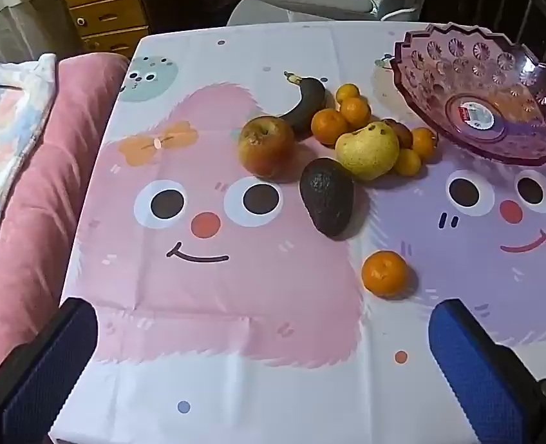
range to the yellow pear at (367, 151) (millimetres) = 409
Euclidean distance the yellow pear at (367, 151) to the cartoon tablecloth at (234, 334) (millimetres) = 232
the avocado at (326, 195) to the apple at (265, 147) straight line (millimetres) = 86
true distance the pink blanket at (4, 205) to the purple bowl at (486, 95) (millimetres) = 861
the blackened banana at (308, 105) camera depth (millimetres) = 491
